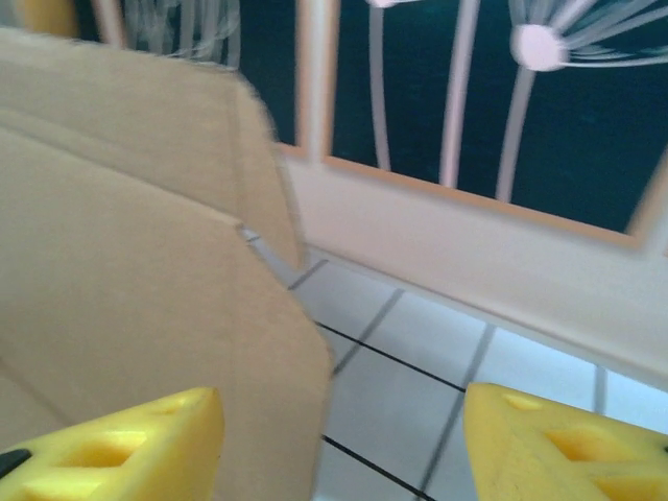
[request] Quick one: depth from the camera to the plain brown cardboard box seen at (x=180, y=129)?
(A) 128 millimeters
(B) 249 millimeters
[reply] (A)
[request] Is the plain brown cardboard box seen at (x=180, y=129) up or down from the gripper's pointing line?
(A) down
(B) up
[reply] (B)
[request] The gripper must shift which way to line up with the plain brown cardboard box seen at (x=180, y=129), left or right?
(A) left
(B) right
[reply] (A)
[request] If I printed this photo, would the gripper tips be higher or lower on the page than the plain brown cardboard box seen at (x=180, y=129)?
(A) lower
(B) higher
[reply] (A)
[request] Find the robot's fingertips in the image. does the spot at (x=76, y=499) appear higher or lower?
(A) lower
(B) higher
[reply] (A)
